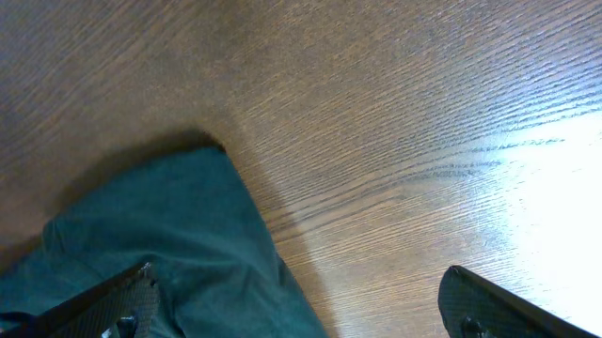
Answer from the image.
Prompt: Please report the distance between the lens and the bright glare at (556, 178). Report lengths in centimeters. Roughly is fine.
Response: Maybe 19 centimeters.

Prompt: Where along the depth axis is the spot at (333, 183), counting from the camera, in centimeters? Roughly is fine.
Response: 22 centimeters from the camera.

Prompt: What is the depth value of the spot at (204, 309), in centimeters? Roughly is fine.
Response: Maybe 30 centimeters.

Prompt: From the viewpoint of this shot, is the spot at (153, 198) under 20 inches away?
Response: yes

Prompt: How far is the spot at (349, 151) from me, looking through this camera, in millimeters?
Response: Maybe 210 millimeters.

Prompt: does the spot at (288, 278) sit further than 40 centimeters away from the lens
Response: no

